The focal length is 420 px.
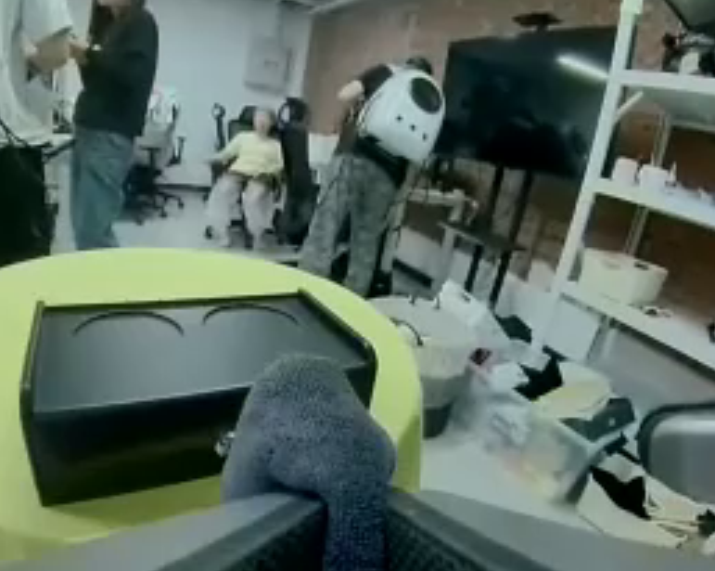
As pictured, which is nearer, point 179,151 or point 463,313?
point 463,313

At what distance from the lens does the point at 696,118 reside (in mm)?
1576

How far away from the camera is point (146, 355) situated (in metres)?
0.284

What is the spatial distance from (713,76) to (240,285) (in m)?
1.690

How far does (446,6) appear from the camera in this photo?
3.190 meters

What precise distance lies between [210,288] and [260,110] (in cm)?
330.7

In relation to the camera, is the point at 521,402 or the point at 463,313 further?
the point at 463,313

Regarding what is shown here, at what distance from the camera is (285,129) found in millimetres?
2405

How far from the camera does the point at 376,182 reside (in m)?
2.011

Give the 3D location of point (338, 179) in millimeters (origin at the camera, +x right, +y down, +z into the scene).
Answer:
(-94, -517, 2013)

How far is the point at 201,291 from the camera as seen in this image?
612mm

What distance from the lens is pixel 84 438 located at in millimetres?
216

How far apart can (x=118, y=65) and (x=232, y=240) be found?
6.961 ft

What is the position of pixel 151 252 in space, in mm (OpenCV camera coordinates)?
(-375, -61, 720)

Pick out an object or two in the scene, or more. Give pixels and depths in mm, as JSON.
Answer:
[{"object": "box", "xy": [162, 391], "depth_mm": 251}, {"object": "cloth", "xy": [332, 502], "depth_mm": 97}]

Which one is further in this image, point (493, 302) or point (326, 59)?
point (326, 59)

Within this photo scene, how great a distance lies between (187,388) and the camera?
25.9cm

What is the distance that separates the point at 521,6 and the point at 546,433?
9.243 feet
